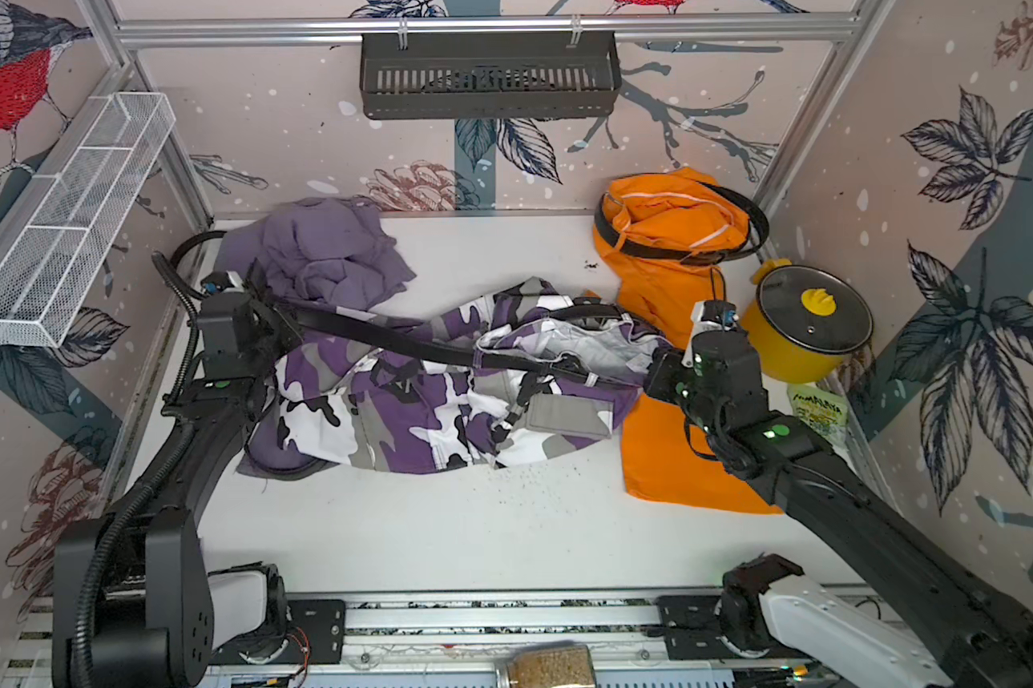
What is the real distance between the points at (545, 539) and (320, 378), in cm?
40.5
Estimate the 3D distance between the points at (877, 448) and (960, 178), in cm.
45.4
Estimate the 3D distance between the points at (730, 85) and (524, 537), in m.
0.85
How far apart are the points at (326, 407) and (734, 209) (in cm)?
87.1
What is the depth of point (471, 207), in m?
1.28
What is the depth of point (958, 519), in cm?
77.1
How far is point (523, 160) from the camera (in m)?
1.19
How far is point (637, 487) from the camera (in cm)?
86.3
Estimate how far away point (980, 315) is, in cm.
71.8
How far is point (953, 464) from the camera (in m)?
0.78
